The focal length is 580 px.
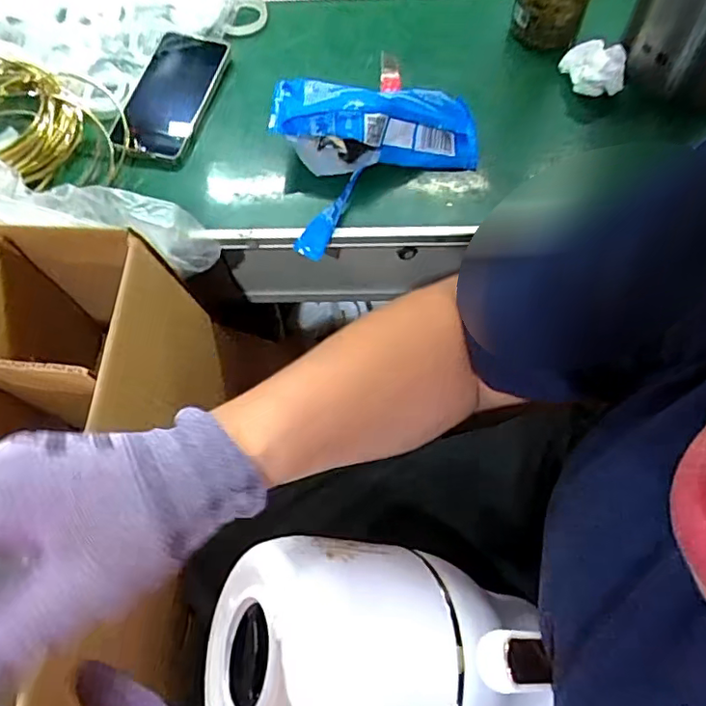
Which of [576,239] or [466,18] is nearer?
[576,239]

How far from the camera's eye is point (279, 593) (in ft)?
1.075

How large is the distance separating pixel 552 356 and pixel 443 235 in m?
0.192

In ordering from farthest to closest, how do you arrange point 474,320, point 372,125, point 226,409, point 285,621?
point 372,125 > point 474,320 > point 285,621 > point 226,409

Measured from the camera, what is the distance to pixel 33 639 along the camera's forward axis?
0.654 ft

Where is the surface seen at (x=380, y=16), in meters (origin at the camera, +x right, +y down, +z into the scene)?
(0.032, -0.389, 0.666)

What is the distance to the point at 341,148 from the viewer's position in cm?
55.6

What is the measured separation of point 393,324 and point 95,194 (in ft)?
1.012

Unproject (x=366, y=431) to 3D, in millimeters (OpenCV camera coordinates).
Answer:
(7, 43, 318)

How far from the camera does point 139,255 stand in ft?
1.436

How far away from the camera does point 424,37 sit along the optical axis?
64.3 centimetres

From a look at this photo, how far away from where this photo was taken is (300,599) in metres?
0.321

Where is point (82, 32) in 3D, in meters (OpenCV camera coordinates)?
(-0.302, -0.358, 0.642)

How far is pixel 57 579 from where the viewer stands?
203 millimetres

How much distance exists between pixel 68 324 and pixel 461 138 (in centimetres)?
46.1

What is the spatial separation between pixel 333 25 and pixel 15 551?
25.76 inches

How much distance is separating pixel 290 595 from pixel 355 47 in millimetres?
587

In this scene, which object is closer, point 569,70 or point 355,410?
point 355,410

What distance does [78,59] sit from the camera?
619mm

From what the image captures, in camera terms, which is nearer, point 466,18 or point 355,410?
point 355,410

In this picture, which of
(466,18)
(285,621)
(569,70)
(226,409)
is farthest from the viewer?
(466,18)

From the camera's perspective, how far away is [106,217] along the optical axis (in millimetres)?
511

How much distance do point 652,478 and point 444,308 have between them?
161 mm
